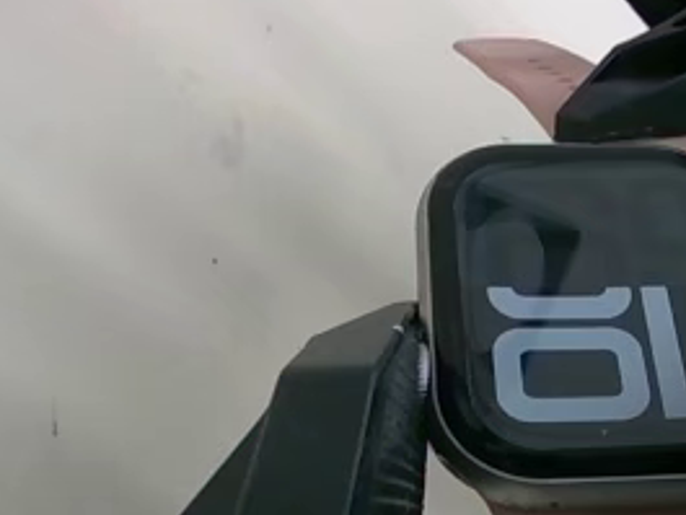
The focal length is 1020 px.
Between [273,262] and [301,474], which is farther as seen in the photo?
[273,262]

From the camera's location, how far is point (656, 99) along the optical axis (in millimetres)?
131

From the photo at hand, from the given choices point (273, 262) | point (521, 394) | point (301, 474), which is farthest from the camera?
point (273, 262)

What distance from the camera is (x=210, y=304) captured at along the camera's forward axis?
228 millimetres

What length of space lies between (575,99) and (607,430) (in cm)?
6.2

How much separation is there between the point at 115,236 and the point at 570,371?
0.143 metres

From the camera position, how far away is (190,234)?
0.772 feet

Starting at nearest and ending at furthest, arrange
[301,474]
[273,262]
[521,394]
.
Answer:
[301,474], [521,394], [273,262]

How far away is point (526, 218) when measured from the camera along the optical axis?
10.5 cm

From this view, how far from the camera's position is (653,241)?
0.101 meters

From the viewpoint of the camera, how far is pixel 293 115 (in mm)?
291

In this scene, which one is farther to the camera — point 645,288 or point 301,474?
point 645,288

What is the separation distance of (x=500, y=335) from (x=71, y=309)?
123 millimetres

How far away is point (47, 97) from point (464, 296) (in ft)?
0.498

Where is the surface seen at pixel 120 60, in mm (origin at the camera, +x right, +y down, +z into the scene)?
(-51, -47, 251)

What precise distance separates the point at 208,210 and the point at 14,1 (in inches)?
2.41

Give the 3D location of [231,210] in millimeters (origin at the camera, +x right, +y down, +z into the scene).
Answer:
(-26, -11, 250)

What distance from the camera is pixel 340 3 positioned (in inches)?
13.71

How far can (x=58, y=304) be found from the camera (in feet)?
0.657

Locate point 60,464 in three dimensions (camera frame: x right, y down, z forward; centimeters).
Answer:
(-4.6, 3.5, 18.2)

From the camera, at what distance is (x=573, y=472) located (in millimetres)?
89
